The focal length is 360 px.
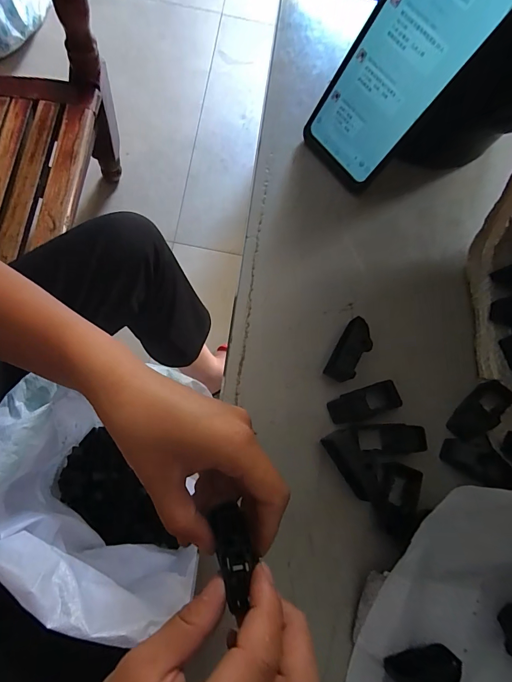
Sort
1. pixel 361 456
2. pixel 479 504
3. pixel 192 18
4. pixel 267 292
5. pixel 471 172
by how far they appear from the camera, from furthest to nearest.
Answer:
1. pixel 192 18
2. pixel 471 172
3. pixel 267 292
4. pixel 361 456
5. pixel 479 504

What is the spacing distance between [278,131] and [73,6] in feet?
1.492

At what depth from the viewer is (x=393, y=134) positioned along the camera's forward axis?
0.308 meters

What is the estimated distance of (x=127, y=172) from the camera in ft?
3.101

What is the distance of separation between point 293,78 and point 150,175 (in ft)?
2.195

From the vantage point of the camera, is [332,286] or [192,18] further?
[192,18]

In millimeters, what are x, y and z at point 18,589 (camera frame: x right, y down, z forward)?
(-218, 228, 289)

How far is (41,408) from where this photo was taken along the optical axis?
34.8 cm

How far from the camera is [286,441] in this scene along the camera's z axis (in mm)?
279

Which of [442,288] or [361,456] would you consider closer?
[361,456]

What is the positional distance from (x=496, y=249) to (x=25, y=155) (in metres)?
0.673

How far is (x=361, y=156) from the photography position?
0.332m

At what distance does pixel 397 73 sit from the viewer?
29.0 centimetres

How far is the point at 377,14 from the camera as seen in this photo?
28.0cm

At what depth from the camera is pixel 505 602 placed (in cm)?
27.7

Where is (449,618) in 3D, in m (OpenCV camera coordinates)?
(0.127, 0.190, 0.263)

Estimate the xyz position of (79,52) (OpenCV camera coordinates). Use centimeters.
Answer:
(-30.6, -49.1, 59.9)

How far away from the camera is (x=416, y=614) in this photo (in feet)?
0.839

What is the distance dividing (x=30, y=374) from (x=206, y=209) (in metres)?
0.704

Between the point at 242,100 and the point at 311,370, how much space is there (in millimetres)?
1063

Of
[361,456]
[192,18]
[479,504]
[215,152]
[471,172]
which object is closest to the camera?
[479,504]

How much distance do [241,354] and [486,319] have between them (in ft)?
0.701

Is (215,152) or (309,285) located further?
(215,152)
